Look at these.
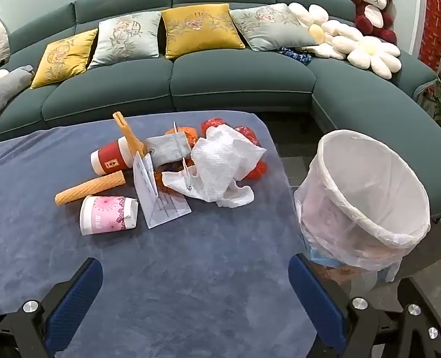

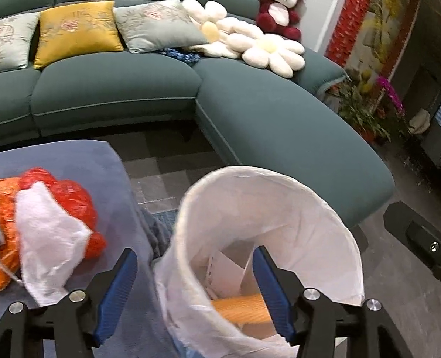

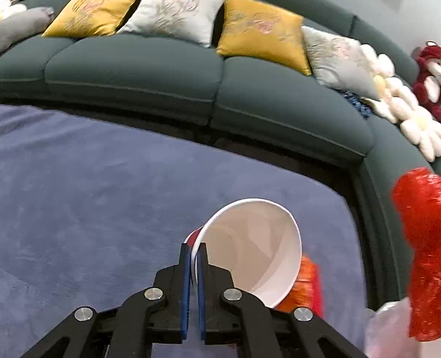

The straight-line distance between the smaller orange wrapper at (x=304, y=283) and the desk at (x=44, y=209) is 0.330 meters.
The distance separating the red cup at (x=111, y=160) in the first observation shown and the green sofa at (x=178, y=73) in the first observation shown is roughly 0.732 meters.
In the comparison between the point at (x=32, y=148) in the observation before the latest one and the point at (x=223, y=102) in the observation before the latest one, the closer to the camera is the point at (x=32, y=148) in the observation before the latest one.
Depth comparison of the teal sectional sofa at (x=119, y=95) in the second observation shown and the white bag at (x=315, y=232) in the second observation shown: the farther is the teal sectional sofa.
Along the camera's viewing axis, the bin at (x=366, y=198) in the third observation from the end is 0.445 meters out.
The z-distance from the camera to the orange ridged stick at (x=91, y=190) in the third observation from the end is 0.354 meters.
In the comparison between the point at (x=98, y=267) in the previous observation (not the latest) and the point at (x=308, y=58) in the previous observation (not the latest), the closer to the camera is the point at (x=98, y=267) in the previous observation (not the latest).
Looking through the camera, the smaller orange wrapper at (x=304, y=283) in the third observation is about 0.217 meters away.
